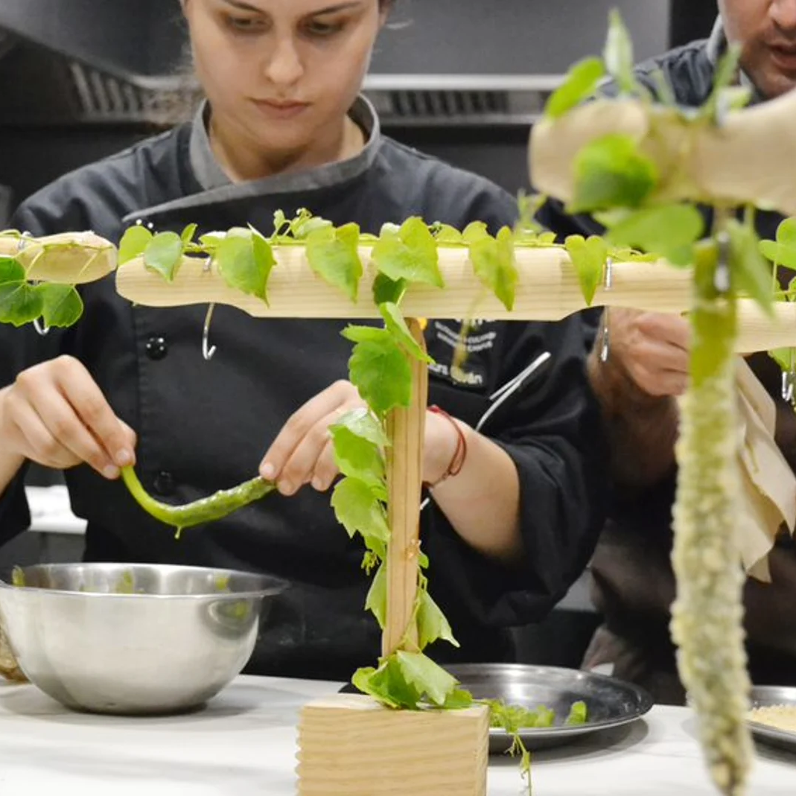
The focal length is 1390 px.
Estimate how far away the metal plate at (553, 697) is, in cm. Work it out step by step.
Endpoints: (471, 695), (649, 695)
Real size ≈ 17.8 cm
Apparent size = 649 - 471 = 178 px
Depth = focal length · real size / apparent size = 1390 · 17.8 / 178 = 139.0 cm
